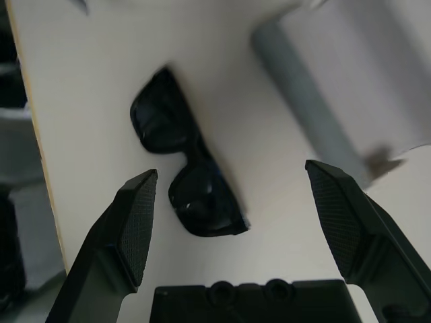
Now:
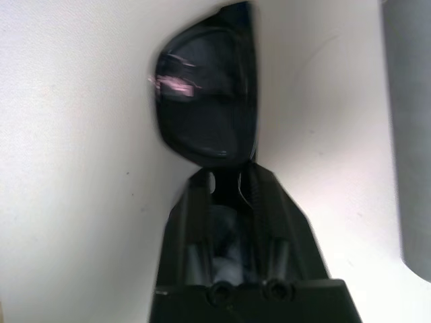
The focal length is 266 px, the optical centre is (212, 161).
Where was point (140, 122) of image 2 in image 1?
[134, 140]
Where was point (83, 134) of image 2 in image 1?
[104, 156]
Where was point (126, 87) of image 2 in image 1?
[122, 123]
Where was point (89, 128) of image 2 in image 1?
[106, 151]
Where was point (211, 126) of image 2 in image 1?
[169, 127]
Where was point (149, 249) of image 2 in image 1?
[157, 217]
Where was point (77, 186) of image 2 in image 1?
[106, 187]
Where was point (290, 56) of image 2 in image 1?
[205, 81]
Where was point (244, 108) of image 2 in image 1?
[184, 112]
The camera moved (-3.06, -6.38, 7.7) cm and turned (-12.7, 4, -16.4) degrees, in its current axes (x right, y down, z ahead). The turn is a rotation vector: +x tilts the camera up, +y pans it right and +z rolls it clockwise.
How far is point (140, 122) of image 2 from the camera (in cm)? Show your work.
In image 1: (134, 140)
Lens distortion: small
With the camera's turn undone = (134, 140) rotated by (12.7, -4, 16.4) degrees = (127, 52)
Shift in y = 52 − 122 = -70 px
Pixels from centre = 52 − 161 = -109 px
Depth = (focal length × move down − pixels from centre × move ahead) ÷ shift = (266 × (-6.38) − (-109) × 7.7) ÷ (-70) = (-1697.08 − (-839.3)) ÷ (-70) = -857.78 ÷ (-70) = 12.3 cm
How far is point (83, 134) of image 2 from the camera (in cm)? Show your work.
In image 1: (104, 156)
Lens distortion: small
With the camera's turn undone = (104, 156) rotated by (12.7, -4, 16.4) degrees = (92, 59)
Shift in y = 59 − 134 = -75 px
Pixels from centre = 59 − 161 = -102 px
Depth = (focal length × move down − pixels from centre × move ahead) ÷ shift = (266 × (-6.38) − (-102) × 7.7) ÷ (-75) = (-1697.08 − (-785.4)) ÷ (-75) = -911.68 ÷ (-75) = 12.2 cm
